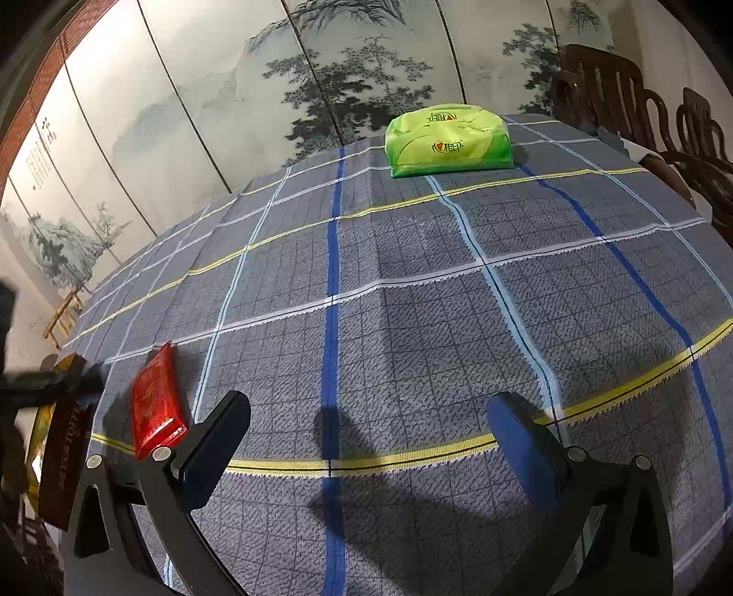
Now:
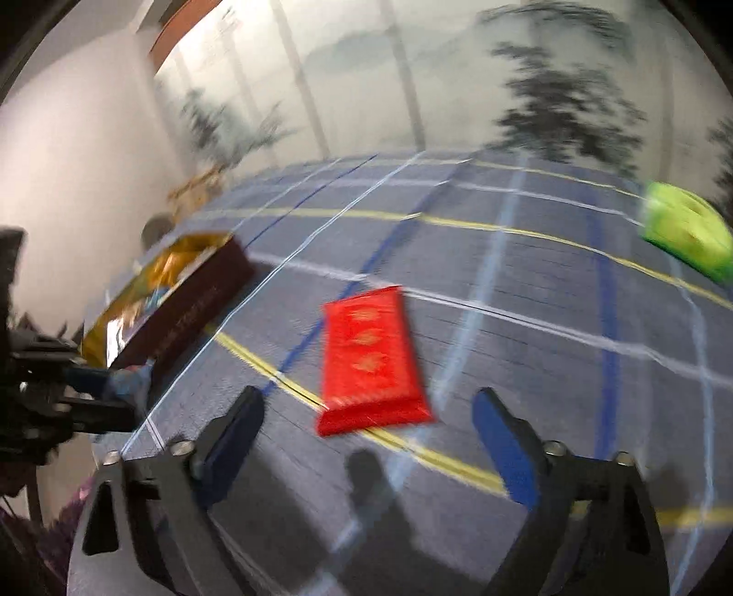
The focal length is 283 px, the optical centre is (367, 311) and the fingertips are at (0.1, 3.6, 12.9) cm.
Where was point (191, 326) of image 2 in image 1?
[76, 437]
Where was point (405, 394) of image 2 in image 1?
[169, 420]
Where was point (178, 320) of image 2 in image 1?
[65, 436]
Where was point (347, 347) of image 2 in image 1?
[140, 404]
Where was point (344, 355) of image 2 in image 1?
[140, 410]
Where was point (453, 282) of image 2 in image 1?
[207, 318]
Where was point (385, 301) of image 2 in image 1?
[159, 358]
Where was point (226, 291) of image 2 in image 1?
[87, 401]
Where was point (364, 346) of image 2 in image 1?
[148, 399]
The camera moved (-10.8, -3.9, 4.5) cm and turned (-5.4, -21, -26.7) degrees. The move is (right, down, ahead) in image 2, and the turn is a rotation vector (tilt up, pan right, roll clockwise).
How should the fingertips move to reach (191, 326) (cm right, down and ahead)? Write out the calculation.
Same point in image 1: (76, 437)
Lens distortion: too large to triangulate
Depth ≈ 24.4 cm
Right of the camera ≈ -17.6 cm
Down from the camera ≈ 1.5 cm
From the fingertips = (right, down, depth) - fingertips = (-17.6, 1.5, 24.4) - (0.1, 3.6, 12.9) = (-17.7, -2.1, 11.5) cm
Between the fingers? no
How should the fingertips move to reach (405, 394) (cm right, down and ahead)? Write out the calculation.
Same point in image 1: (169, 420)
Lens distortion: too large to triangulate
Depth ≈ 14.5 cm
Right of the camera ≈ 2.1 cm
Down from the camera ≈ 4.4 cm
From the fingertips = (right, down, depth) - fingertips = (2.1, 4.4, 14.5) - (0.1, 3.6, 12.9) = (2.0, 0.8, 1.6) cm
Between the fingers? maybe
